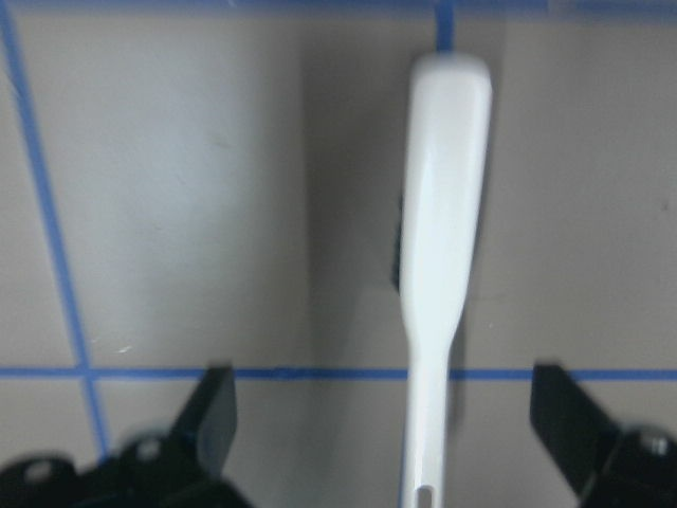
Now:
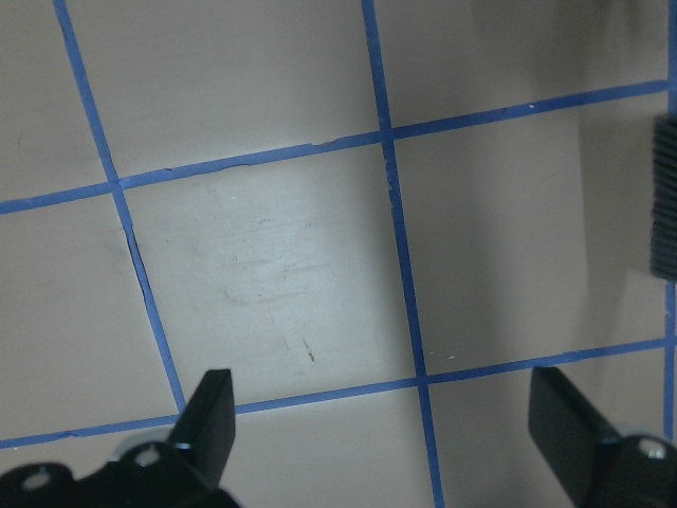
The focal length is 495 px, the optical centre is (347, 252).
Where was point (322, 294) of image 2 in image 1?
out of view
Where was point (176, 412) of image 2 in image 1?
out of view
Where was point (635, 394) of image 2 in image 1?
[365, 431]
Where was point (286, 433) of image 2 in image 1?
out of view
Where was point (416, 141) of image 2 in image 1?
out of view
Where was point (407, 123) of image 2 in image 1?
out of view
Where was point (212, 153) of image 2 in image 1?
out of view
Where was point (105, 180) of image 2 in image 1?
out of view
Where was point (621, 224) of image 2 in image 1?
[353, 209]
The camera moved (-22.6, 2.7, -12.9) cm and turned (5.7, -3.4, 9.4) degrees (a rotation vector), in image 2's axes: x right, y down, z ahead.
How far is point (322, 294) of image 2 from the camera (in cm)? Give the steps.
In image 1: out of view, so can't triangulate
Depth by eye ~ 46.3 cm
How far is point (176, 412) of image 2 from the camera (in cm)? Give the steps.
In image 1: out of view, so can't triangulate
Depth by eye ~ 49.8 cm
